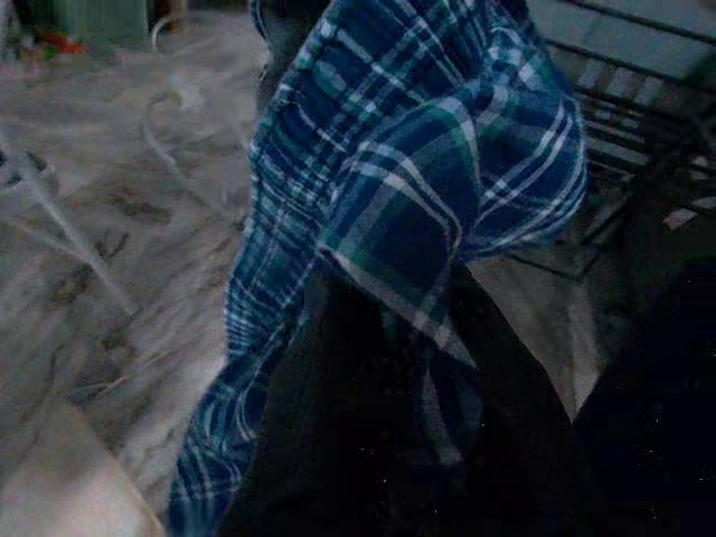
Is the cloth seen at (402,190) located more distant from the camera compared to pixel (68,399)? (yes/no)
no
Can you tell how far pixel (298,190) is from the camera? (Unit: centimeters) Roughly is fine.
12 cm
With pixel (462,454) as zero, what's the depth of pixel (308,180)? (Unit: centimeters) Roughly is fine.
5 cm
